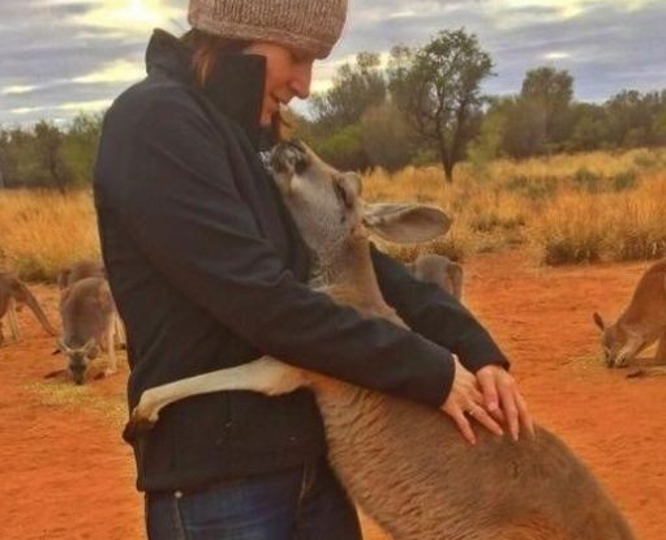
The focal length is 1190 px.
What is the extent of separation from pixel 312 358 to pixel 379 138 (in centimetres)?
4538

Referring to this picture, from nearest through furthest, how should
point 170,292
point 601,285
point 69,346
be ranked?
point 170,292, point 69,346, point 601,285

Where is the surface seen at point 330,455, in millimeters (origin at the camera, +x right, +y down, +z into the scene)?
(-6, 463, 2969)

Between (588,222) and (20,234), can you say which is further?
(20,234)

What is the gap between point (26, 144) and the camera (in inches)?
1788

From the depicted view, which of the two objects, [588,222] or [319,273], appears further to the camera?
[588,222]

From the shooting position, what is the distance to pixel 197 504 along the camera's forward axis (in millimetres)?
2654

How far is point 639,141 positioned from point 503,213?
41503 mm

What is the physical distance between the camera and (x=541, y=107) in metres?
61.1

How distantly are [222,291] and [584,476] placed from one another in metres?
1.26

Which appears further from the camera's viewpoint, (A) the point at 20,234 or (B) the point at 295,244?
(A) the point at 20,234

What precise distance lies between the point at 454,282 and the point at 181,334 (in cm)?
960

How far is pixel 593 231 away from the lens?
59.2 ft

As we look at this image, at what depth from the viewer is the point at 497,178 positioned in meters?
38.1

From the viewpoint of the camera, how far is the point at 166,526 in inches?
106

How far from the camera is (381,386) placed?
8.78ft

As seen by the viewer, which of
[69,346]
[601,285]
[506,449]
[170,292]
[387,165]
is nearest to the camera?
[170,292]

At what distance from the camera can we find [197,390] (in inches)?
104

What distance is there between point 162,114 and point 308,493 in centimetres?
98

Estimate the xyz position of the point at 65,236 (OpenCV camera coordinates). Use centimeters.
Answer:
(-463, -58, 2072)

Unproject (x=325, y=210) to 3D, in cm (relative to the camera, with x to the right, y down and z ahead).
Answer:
(-2, -18, 358)

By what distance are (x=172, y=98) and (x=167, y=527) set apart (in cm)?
96

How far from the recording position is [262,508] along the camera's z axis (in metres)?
2.70
